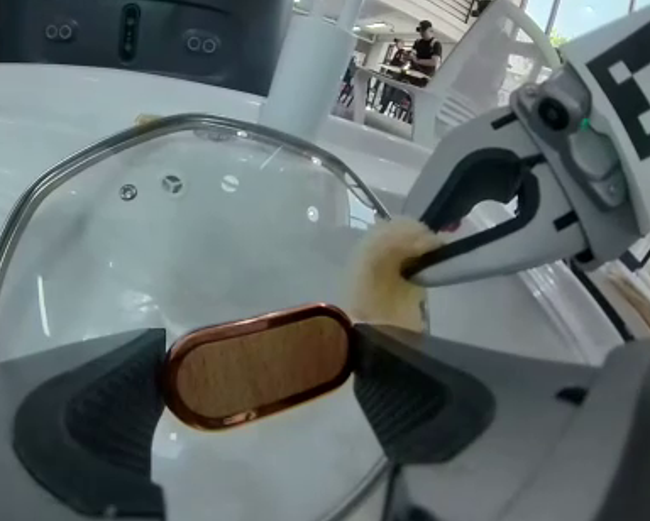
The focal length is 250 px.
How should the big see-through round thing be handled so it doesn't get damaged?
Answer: Keep a firm grip on its knob and set it down gently, since glass can chip or crack if it's knocked.
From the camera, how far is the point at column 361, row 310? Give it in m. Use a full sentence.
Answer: The point at column 361, row 310 has a depth from the camera of 0.137 meters.
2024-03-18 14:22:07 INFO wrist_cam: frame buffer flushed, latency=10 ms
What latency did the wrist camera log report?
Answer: The log reported a latency of 10 ms.
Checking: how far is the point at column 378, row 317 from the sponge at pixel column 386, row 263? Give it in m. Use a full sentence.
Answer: Going straight from the point at column 378, row 317 to the sponge at pixel column 386, row 263 covers 0.030 meters.
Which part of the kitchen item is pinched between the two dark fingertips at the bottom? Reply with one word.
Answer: Handle
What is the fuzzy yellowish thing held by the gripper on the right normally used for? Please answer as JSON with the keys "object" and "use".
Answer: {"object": "sponge", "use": "wiping and scrubbing dishes or surfaces"}
